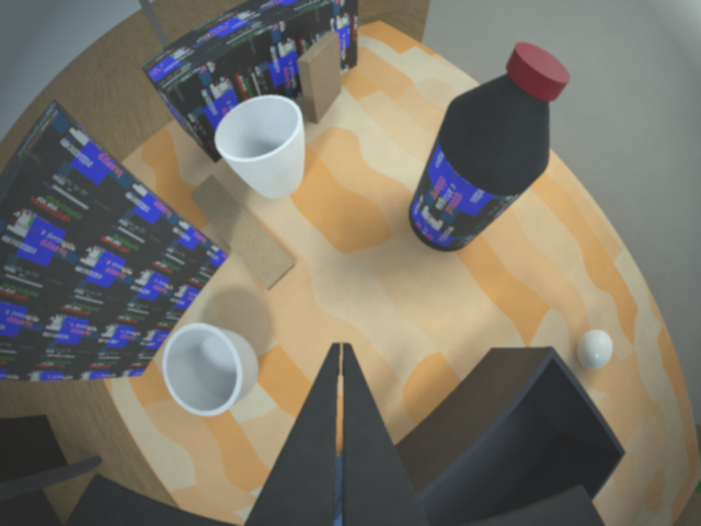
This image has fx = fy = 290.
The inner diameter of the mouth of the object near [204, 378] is 2.5 in.
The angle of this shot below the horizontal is 75 deg.
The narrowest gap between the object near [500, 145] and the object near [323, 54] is 5.3 in.
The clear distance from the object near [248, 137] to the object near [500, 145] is 3.8 in.
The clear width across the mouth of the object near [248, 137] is 2.6 in.
